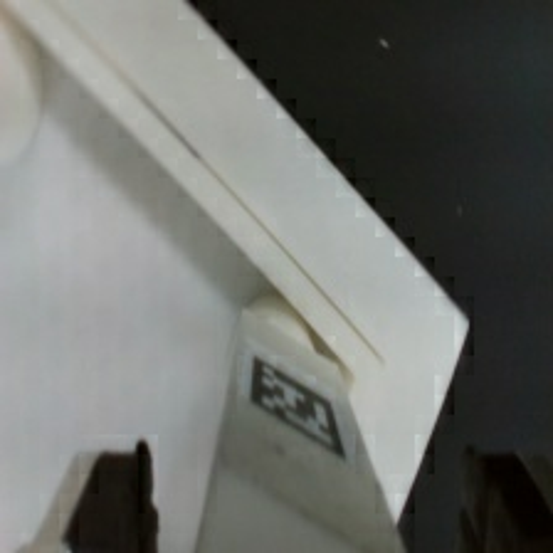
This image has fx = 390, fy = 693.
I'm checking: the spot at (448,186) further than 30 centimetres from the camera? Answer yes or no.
no

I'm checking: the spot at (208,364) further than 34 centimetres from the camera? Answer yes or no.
no

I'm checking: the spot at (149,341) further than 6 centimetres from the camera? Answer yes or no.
yes

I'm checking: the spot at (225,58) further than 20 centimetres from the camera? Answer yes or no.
no

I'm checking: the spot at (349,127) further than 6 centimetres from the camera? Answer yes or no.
yes

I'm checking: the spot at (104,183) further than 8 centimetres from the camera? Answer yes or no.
yes

